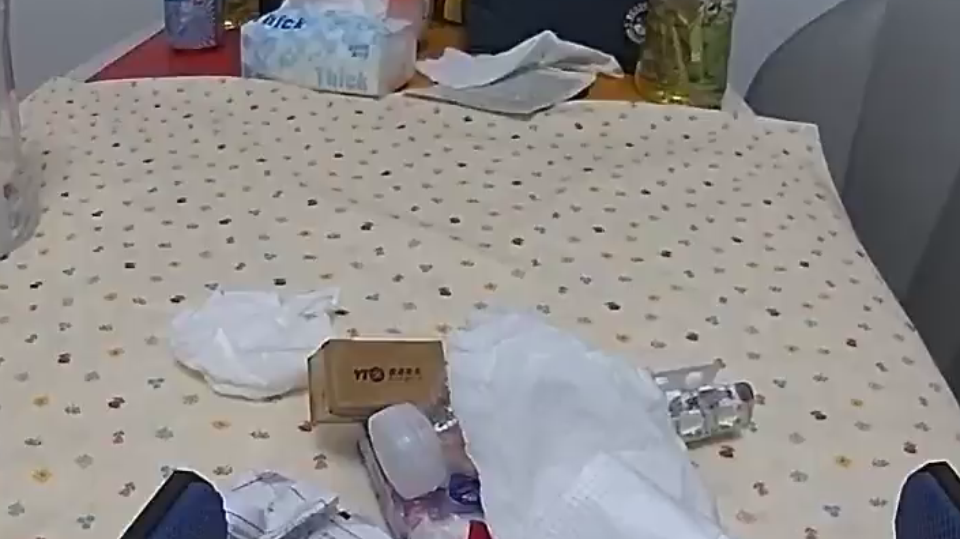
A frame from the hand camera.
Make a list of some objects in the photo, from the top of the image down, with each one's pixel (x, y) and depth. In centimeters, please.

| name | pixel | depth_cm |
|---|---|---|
| crumpled white tissue | [544, 49] | 79.1 |
| tissue packet | [529, 93] | 74.3 |
| crumpled white tissue | [247, 343] | 34.8 |
| small brown cardboard box | [349, 380] | 28.9 |

